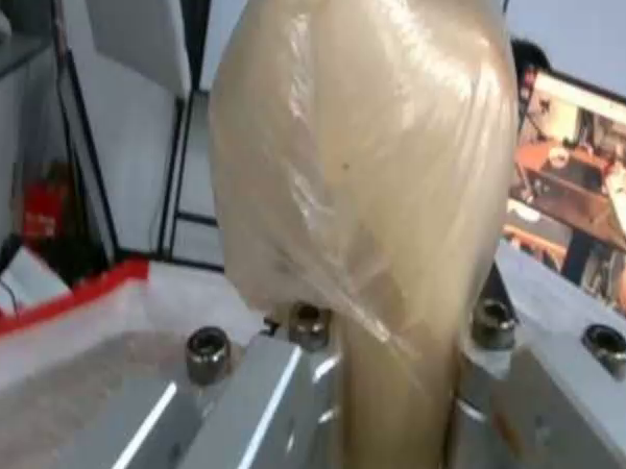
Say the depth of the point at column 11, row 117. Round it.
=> roughly 1.9 m
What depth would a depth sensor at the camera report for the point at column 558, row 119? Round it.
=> roughly 1.1 m
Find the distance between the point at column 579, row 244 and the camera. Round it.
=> roughly 1.1 m
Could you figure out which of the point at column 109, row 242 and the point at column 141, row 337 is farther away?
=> the point at column 109, row 242
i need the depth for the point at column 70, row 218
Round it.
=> roughly 2.6 m
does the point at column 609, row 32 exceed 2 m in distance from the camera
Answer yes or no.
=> yes
